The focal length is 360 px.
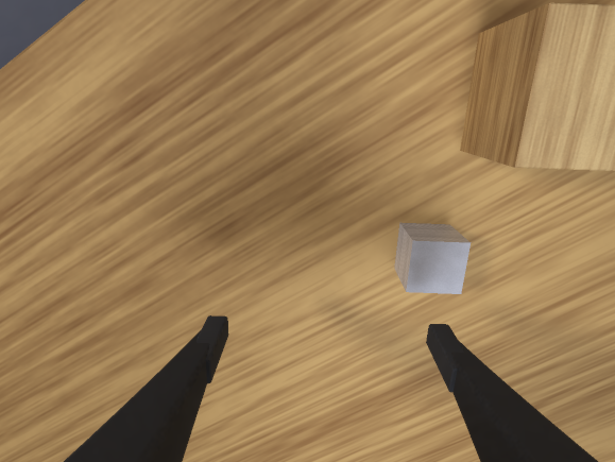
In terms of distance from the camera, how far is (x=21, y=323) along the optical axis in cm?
23.9

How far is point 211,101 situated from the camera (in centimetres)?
19.0

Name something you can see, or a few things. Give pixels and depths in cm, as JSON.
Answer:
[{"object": "cube", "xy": [431, 258], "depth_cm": 18.6}, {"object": "block", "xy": [563, 89], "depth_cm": 13.2}]

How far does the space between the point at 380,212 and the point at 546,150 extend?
3.49 inches

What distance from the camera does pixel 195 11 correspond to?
176 mm

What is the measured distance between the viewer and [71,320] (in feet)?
0.778

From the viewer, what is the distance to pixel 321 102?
0.620ft

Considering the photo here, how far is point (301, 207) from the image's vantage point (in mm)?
209

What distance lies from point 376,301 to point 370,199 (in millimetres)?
67

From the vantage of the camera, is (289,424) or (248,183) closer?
(248,183)

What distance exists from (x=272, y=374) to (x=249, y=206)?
12.0cm

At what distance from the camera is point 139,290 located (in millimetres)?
229

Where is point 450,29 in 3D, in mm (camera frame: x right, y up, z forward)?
(72, 101, 176)

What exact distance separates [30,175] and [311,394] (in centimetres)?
22.3

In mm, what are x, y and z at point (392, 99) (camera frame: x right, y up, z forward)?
(45, 70, 188)

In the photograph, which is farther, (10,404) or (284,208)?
(10,404)

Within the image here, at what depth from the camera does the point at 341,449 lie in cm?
27.1
